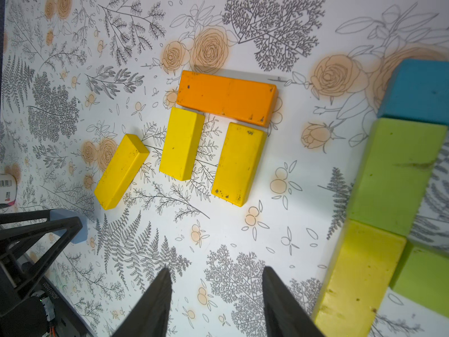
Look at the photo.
check: width of the long yellow block located at [131, 153] < 50 millimeters?

yes

Along its longest axis, how long is the long yellow block located at [131, 153] (mm)?

92 millimeters

closest to cam between the light blue block located at [433, 93] and the long yellow block located at [131, 153]?

the light blue block

What distance separates the light blue block located at [433, 93] from the long yellow block located at [131, 153] (mm)?

231 millimeters

